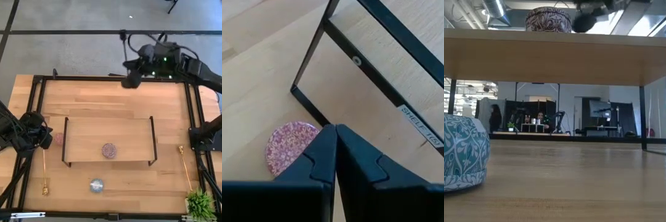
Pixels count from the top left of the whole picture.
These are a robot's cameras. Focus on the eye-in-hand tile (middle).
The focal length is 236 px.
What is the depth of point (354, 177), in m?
0.07
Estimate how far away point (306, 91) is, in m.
0.30
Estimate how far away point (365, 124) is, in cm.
29.9
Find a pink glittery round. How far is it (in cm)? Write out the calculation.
Location: (287, 147)
Endpoints: (267, 162), (306, 123)
Size in the image = sqrt((306 - 267)^2 + (162 - 123)^2) = 55 px
Real size: about 5.4 cm
Distance from the camera = focal length * real size / size in the image = 236 * 5.4 / 55 = 23.2 cm
